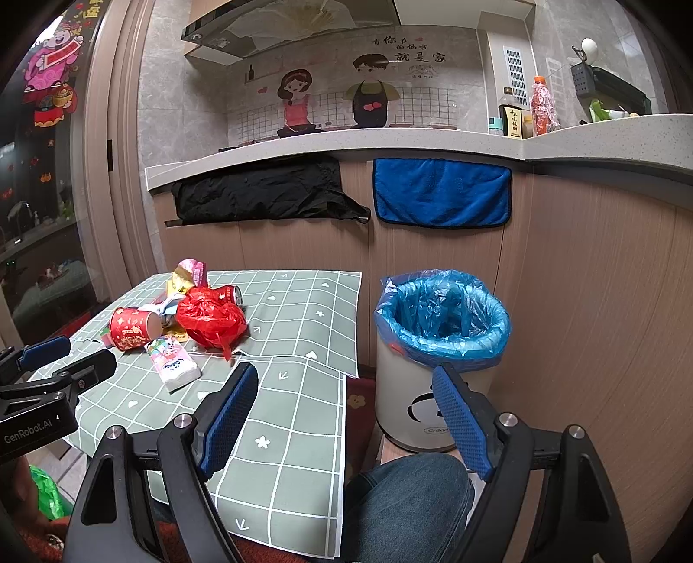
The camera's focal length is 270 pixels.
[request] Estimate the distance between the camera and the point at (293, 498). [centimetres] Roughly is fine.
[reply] 17
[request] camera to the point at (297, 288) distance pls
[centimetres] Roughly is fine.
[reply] 52
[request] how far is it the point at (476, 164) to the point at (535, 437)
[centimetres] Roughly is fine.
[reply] 65
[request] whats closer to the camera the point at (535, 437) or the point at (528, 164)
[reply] point at (535, 437)
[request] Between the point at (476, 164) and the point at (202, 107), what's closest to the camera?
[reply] point at (476, 164)
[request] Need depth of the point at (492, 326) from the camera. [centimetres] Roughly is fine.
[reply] 37
